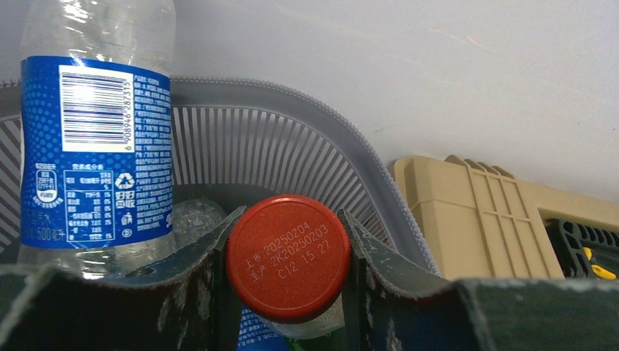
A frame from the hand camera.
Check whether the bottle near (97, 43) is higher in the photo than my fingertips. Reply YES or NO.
YES.
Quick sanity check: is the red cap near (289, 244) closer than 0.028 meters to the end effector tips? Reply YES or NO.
NO
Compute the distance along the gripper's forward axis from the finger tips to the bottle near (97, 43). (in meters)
Approximately 0.047 meters.
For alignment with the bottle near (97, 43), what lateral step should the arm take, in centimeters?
8.5 centimeters left, approximately.
